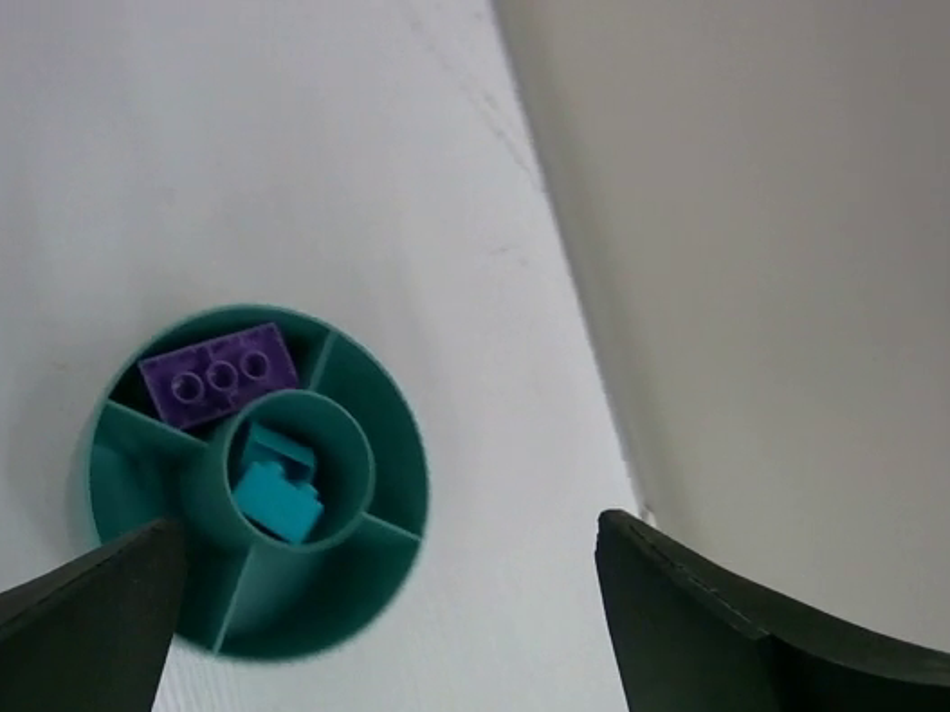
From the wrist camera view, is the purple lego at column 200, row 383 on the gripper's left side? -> yes
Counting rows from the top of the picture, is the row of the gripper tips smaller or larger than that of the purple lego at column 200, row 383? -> larger
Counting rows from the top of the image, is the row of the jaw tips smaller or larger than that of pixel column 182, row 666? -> smaller
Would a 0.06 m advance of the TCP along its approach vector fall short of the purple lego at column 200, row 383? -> yes
